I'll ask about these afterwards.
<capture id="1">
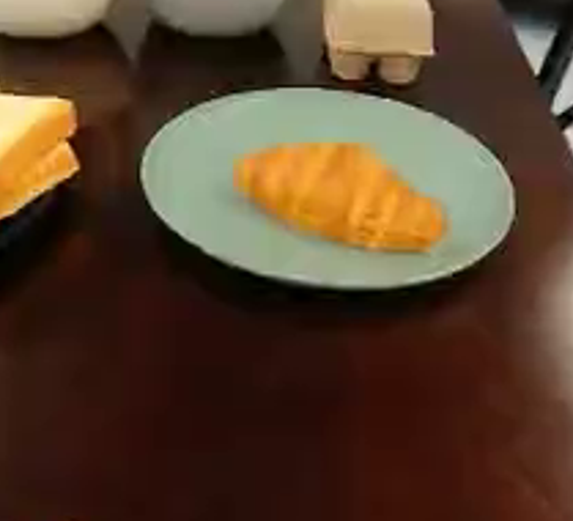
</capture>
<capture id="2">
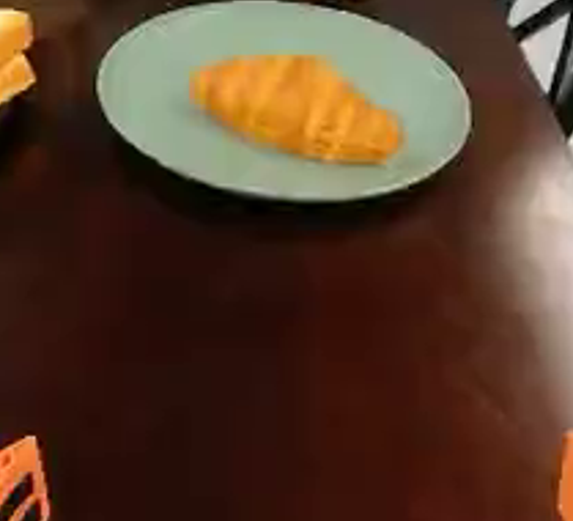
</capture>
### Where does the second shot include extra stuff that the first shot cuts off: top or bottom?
bottom

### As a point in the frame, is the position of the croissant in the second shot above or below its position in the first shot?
above

